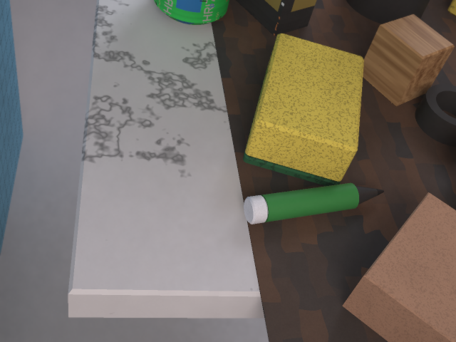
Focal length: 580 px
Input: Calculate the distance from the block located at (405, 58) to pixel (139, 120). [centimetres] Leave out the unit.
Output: 19.6
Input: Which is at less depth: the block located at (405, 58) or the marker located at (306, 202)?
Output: marker
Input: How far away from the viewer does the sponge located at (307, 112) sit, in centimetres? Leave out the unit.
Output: 35.6
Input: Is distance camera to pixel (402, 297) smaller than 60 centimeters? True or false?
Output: True
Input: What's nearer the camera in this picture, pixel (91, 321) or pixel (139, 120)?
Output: pixel (139, 120)
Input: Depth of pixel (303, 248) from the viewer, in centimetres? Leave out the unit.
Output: 33.4
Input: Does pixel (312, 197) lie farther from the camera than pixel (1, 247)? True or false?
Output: False
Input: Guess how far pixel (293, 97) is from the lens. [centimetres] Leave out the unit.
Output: 36.2
